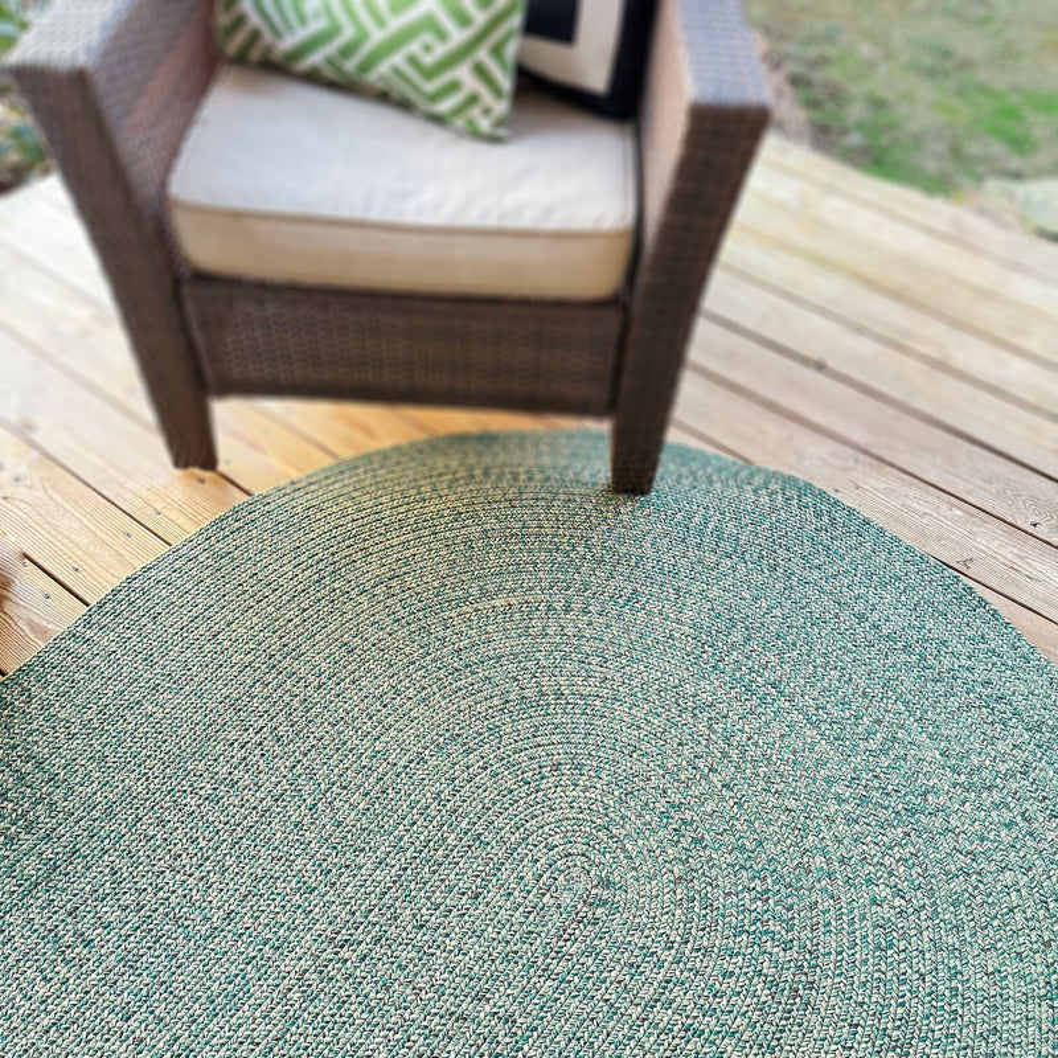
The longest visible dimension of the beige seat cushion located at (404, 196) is 0.6 m.
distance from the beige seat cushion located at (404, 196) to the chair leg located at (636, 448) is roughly 0.4 m
